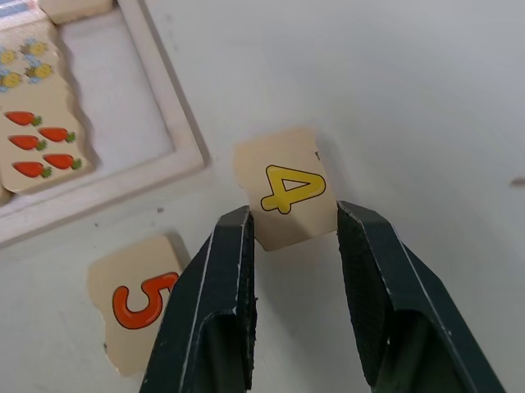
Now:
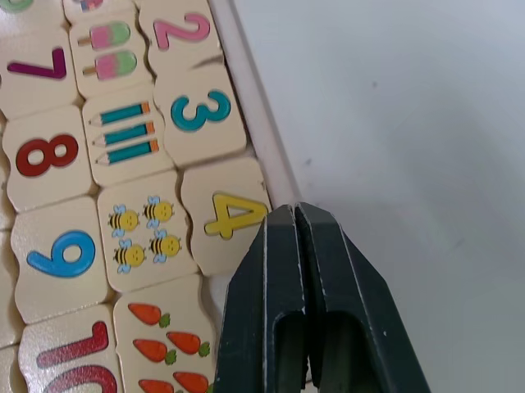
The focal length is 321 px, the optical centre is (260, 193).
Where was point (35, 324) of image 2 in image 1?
out of view
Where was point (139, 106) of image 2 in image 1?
out of view
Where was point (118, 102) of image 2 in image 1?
out of view
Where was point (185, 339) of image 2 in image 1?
[54, 132]
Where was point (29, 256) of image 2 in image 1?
out of view
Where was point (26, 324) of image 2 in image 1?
out of view
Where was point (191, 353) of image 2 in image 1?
[59, 141]
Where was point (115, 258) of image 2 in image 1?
out of view
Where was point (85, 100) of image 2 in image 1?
out of view
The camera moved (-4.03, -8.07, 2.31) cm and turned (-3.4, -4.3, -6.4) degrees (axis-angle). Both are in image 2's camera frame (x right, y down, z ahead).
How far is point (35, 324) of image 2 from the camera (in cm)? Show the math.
Match in image 1: out of view, so can't triangulate
Estimated depth ≈ 9.6 cm
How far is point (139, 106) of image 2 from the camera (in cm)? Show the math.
Match in image 1: out of view, so can't triangulate
Estimated depth ≈ 11.6 cm
